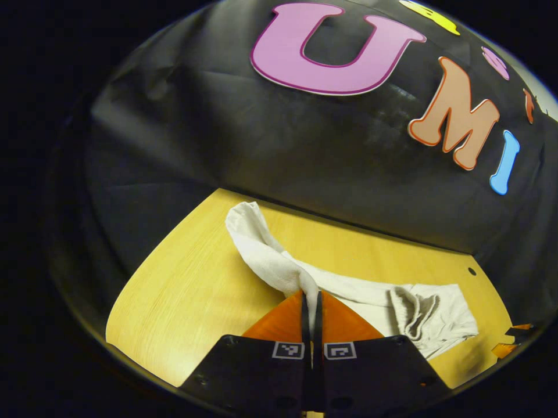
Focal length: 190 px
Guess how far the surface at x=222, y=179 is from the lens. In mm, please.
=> 469 mm
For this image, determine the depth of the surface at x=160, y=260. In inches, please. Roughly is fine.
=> 11 in
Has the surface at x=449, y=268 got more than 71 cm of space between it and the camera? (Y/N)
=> N
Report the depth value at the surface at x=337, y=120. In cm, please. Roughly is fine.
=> 31 cm
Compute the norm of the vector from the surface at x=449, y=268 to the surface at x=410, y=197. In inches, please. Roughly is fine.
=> 13 in
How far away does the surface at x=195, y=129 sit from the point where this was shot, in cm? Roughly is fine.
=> 37 cm
